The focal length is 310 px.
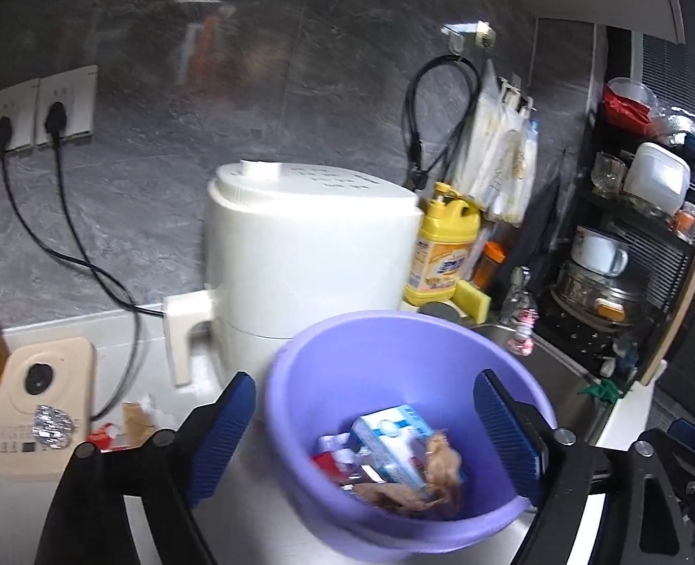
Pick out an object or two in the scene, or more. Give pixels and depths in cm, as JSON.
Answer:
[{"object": "carton", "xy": [389, 440], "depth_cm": 24.0}, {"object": "purple bucket", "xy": [313, 366], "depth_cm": 22.4}]

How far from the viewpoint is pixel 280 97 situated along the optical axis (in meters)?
0.362

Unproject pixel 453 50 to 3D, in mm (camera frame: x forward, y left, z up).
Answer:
(438, -191, 434)

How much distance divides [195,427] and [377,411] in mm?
249

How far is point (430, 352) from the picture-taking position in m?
0.270

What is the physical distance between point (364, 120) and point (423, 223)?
8.41 inches

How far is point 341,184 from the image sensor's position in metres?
0.279

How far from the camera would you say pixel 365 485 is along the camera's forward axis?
0.638 feet

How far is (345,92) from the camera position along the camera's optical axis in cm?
40.4

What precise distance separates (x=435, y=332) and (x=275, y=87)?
36.3 centimetres

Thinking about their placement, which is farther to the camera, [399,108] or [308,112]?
[399,108]

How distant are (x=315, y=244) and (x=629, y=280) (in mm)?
667

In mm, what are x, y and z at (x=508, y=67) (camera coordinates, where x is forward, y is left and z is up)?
(518, -359, 499)

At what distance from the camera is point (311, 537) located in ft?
0.693

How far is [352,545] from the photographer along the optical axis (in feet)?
0.568

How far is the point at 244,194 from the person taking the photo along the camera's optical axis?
0.218m

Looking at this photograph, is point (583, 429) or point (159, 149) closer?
point (159, 149)

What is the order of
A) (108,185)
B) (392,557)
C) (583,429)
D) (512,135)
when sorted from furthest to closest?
1. (512,135)
2. (583,429)
3. (108,185)
4. (392,557)
